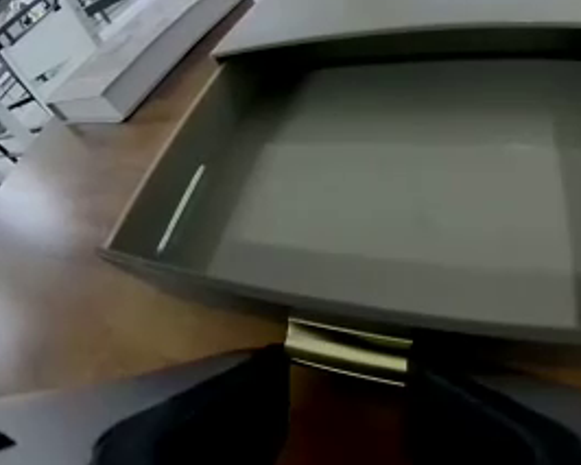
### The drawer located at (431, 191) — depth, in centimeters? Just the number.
13.9

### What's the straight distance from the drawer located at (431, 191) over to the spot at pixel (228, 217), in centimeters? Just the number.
10.9

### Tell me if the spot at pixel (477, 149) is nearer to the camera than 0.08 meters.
No

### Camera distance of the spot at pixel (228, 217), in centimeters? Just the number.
18.4

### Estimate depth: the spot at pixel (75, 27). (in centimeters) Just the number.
56.6

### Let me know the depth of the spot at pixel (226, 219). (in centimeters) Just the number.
18.4

